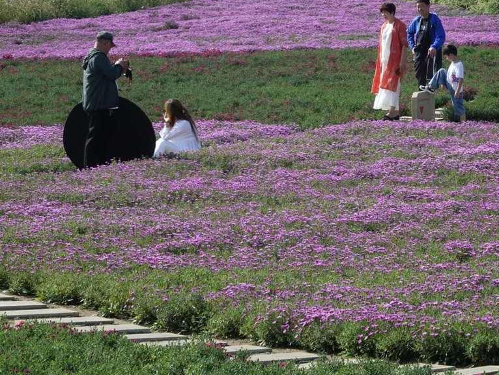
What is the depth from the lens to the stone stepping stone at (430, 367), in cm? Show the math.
Opposite edges: (404, 366), (457, 368)
Actual size across the view: about 34.5 cm
Size in pixels = sqrt((457 - 404)^2 + (368 - 366)^2) = 53 px
Focal length: about 2320 px
Depth = focal length * actual size / size in pixels = 2320 * 34.5 / 53 = 1510.2 cm
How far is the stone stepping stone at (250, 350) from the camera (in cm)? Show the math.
Opposite edges: (223, 348), (270, 351)
Actual size across the view: about 33.0 cm
Size in pixels = sqrt((270 - 223)^2 + (351 - 348)^2) = 47 px
Depth = focal length * actual size / size in pixels = 2320 * 33.0 / 47 = 1628.9 cm
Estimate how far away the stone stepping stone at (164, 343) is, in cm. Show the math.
Opposite edges: (140, 344), (191, 341)
Actual size across the view: about 35.4 cm
Size in pixels = sqrt((191 - 140)^2 + (344 - 341)^2) = 51 px
Depth = focal length * actual size / size in pixels = 2320 * 35.4 / 51 = 1610.4 cm
